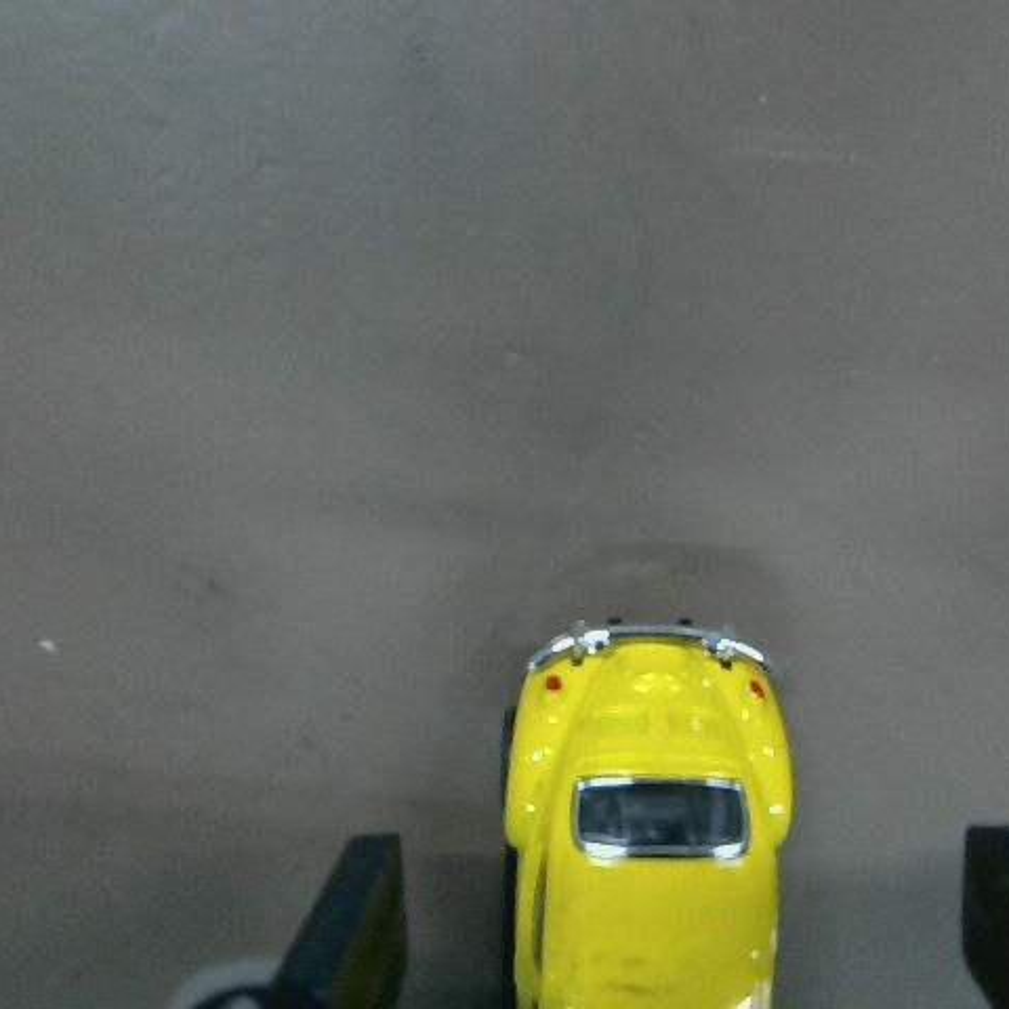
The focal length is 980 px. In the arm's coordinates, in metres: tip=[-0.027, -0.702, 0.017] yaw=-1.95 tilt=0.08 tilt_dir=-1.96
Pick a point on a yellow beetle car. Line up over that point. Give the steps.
Yellow beetle car: at (646, 740)
Going straight down, the gripper lands at: (677, 856)
Gap right in the image ≈ -0.006 m
Gap up in the image ≈ 0.024 m
Image right, in the arm's axes = (cos(yaw), sin(yaw)) = (cos(-1.95), sin(-1.95)) = (-0.370, -0.929)
Image up, in the arm's axes = (-sin(yaw), cos(yaw)) = (0.929, -0.370)
Move = gap right × image right + gap up × image up = -0.006 × (-0.370, -0.929) + 0.024 × (0.929, -0.370) = (0.025, -0.003) m
New position = tip + move = (-0.027, -0.702) + (0.025, -0.003) = (-0.002, -0.705) m
Distance to move = √(0.025² + (-0.003)²) = 0.025 m
Lined up before the move (within 0.02 m)? 0.025 ≥ 0.02, so no
